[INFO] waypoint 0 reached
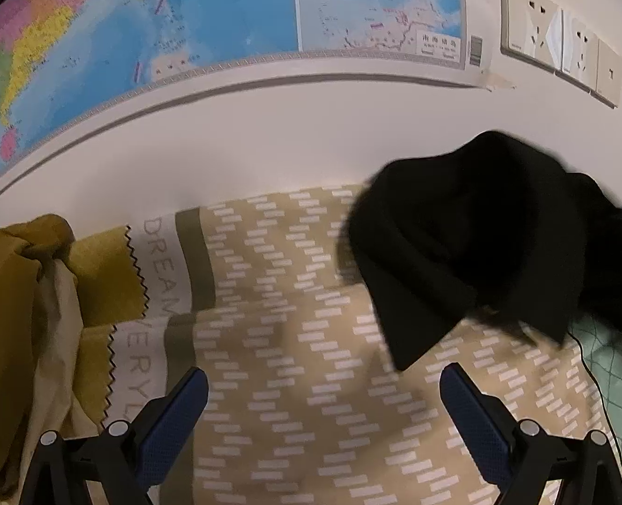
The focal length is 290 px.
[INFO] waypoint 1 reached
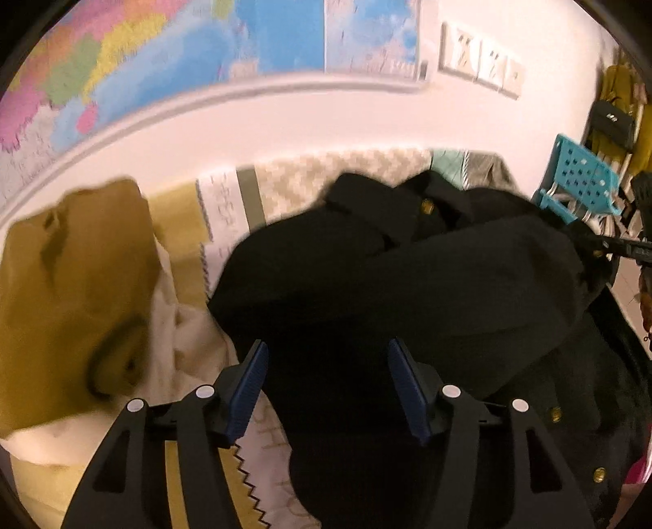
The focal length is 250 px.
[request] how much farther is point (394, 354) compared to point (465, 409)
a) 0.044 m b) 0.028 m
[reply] a
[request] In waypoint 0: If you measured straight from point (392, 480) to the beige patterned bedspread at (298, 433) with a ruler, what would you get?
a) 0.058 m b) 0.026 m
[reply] a
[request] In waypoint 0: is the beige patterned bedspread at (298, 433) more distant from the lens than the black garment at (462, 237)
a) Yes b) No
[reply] b
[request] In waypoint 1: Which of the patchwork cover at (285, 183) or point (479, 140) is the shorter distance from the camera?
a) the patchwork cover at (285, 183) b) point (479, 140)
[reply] a
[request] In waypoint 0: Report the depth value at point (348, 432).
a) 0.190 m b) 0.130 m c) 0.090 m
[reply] b
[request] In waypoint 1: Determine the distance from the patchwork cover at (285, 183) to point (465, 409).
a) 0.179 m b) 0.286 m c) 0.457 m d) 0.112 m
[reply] b
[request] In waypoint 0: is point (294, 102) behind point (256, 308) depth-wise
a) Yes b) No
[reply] a
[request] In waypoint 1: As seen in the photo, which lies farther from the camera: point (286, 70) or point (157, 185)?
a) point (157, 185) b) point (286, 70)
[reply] a
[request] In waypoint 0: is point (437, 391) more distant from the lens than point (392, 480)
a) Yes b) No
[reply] a
